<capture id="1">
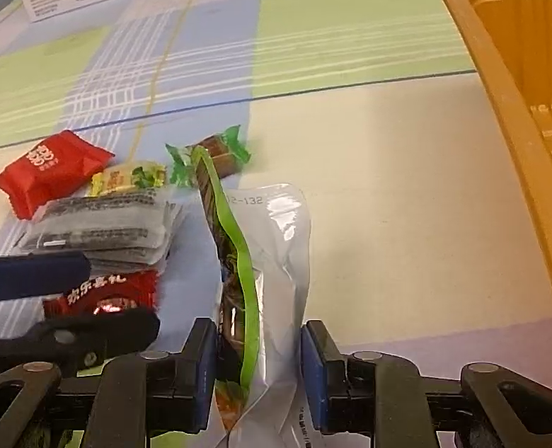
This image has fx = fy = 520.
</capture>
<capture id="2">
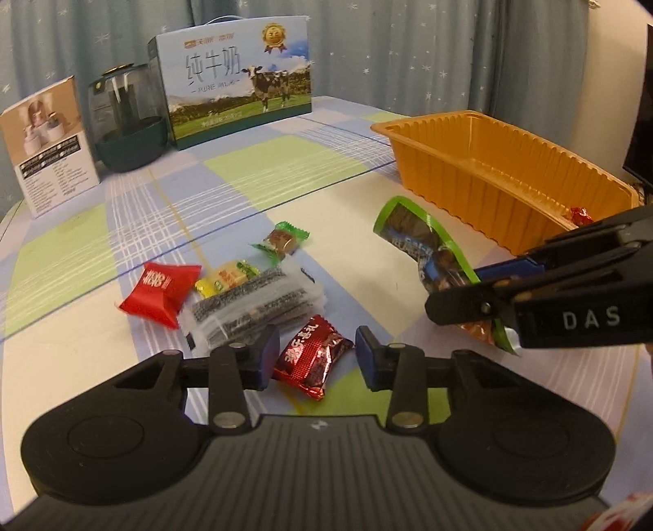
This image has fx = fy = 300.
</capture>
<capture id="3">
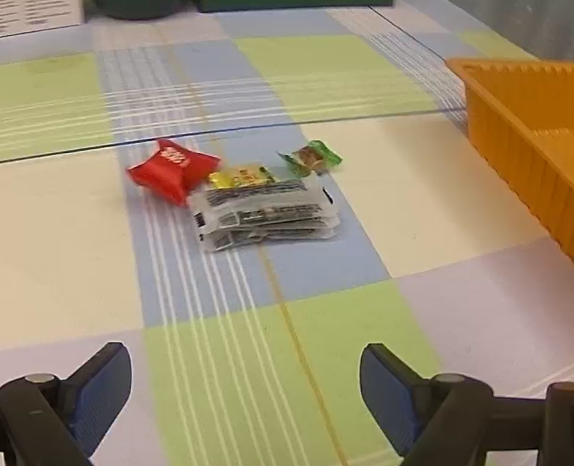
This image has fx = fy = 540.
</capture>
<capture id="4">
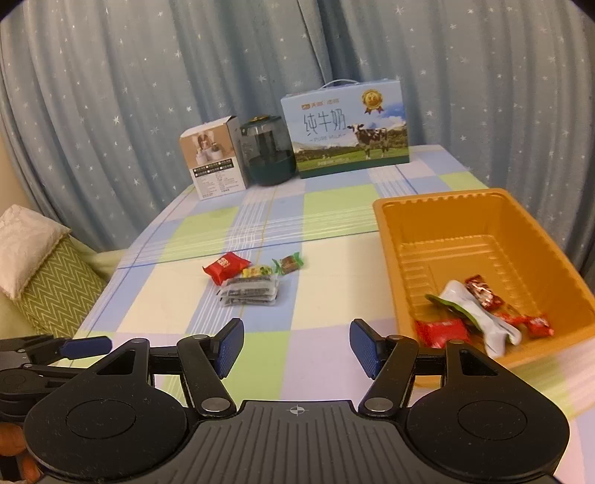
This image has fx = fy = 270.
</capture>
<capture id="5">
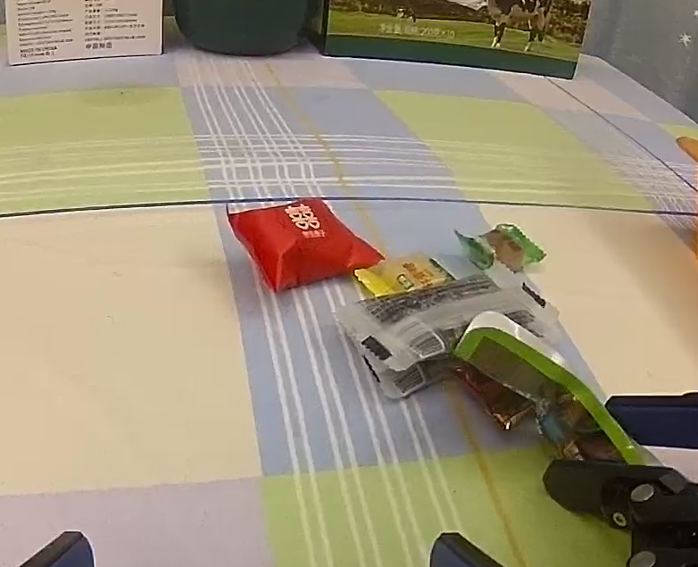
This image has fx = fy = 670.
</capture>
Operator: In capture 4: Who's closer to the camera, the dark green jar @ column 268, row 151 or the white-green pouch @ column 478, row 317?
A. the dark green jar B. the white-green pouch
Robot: B
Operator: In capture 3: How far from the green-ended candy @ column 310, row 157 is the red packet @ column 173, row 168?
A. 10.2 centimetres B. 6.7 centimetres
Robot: A
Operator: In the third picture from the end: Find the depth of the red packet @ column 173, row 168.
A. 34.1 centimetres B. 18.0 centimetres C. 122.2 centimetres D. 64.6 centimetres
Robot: A
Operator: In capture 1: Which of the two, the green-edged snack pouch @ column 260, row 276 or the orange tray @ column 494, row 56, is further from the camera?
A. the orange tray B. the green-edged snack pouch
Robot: A
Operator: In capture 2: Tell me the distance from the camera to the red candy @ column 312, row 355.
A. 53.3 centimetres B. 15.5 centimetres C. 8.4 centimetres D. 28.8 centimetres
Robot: B
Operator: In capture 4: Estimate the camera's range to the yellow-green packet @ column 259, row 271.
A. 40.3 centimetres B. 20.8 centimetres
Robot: A
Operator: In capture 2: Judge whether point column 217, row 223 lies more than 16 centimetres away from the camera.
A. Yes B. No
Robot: A
